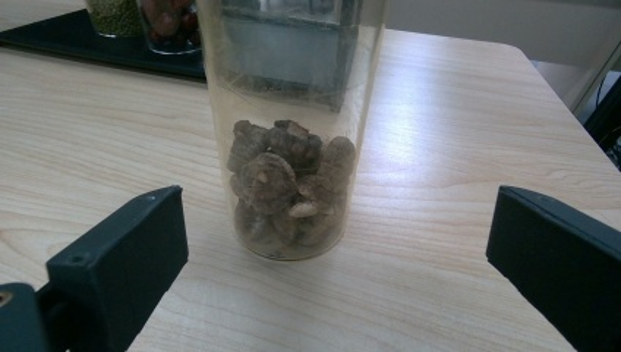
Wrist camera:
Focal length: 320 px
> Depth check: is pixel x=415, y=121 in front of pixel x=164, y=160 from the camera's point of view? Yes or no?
No
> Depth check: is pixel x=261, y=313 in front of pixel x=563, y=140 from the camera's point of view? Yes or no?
Yes
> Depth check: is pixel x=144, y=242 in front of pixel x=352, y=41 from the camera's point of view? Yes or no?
Yes
